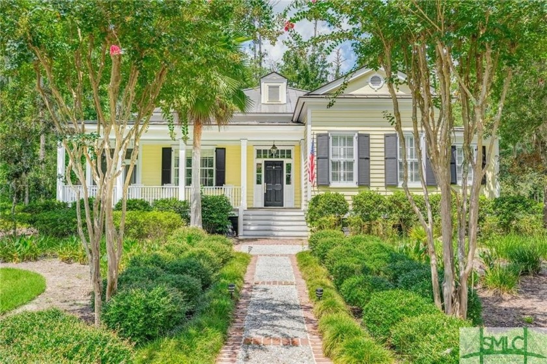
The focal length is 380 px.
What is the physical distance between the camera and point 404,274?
505 cm

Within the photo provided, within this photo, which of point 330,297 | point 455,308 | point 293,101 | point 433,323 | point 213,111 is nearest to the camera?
point 433,323

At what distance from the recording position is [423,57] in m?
4.17

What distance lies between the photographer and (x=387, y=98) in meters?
12.9

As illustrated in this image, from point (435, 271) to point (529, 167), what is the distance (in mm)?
12182

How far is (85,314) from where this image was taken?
4930 mm

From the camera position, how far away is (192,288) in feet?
16.5

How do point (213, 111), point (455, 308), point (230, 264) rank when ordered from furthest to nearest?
1. point (213, 111)
2. point (230, 264)
3. point (455, 308)

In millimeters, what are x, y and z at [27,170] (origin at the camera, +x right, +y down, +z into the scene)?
(-7036, -317, 10906)

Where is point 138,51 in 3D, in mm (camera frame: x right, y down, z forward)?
(-1420, -1375, 4004)

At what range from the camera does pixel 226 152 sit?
626 inches

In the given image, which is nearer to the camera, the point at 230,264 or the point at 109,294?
the point at 109,294

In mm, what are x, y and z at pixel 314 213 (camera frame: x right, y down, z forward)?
(1308, 1025, 12242)

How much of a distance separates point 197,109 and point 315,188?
4781 millimetres

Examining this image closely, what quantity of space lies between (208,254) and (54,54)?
4056 mm

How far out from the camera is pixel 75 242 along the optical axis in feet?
28.7

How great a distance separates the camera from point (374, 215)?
39.8ft

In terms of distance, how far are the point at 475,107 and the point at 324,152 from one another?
910cm

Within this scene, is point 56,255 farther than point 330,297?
Yes

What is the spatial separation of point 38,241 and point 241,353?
24.2 feet

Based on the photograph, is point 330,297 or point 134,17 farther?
point 330,297

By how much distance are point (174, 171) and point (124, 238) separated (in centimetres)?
609

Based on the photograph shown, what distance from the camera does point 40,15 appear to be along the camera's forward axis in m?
3.75
